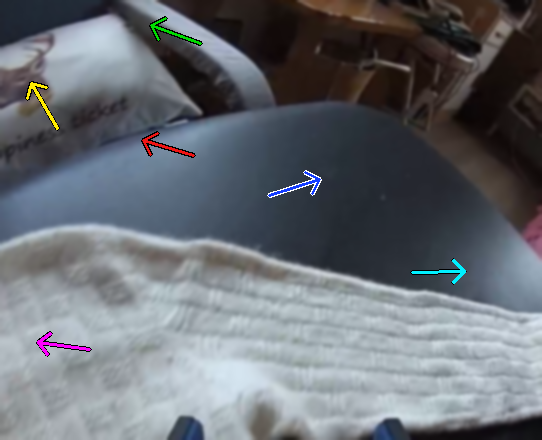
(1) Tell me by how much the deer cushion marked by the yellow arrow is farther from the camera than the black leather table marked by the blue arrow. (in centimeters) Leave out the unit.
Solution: 10.6
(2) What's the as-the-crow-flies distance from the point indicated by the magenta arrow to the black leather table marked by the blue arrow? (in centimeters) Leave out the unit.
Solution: 30.0
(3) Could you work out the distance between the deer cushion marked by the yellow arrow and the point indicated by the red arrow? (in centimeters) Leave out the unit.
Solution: 31.6
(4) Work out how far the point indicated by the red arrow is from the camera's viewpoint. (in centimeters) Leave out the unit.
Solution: 37.6
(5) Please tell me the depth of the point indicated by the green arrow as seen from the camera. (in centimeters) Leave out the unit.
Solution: 63.0
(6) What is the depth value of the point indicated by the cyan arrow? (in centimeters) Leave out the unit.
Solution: 38.2
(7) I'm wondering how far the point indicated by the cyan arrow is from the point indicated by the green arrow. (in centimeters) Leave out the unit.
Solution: 63.2
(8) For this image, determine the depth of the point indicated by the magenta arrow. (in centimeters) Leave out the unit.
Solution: 20.3
